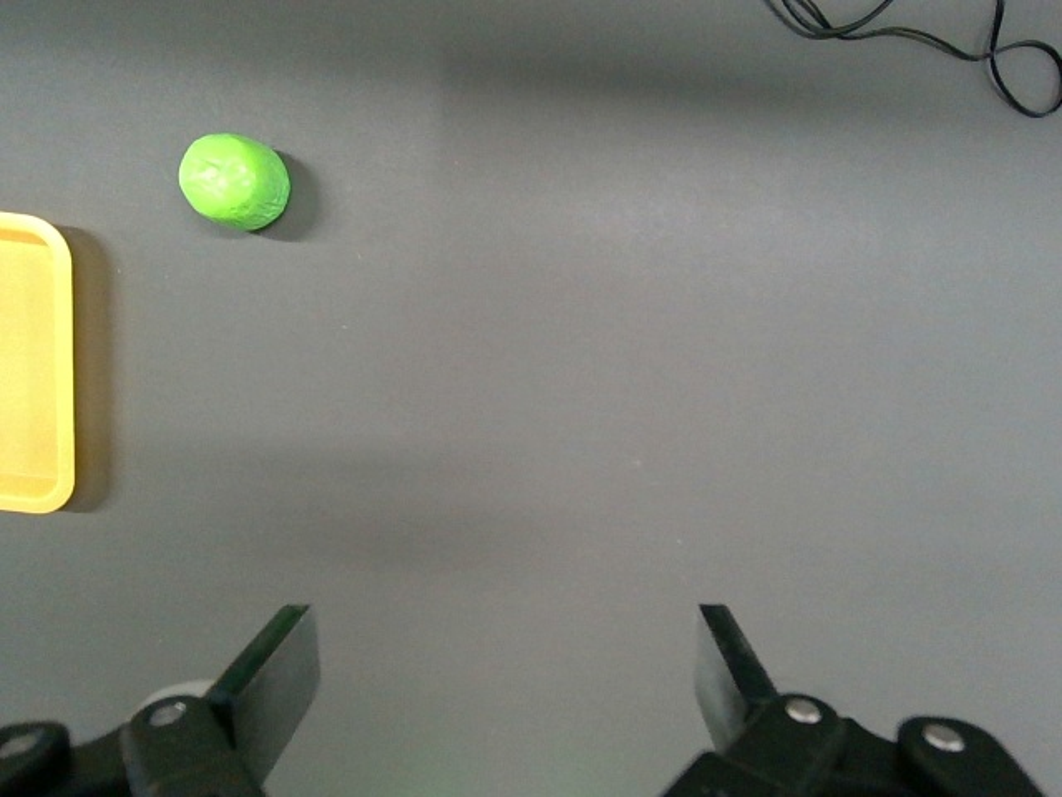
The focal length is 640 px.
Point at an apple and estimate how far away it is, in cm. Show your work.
Location: (236, 183)
Endpoints: (219, 223), (250, 139)
Size in pixels = sqrt((250 - 219)^2 + (223 - 139)^2) = 90 px
Physical size: about 7.0 cm
Distance from the camera = focal length * physical size / size in pixels = 640 * 7.0 / 90 = 49.8 cm
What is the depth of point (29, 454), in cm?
59.5
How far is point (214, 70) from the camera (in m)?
0.536
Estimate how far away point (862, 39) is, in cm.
52.4
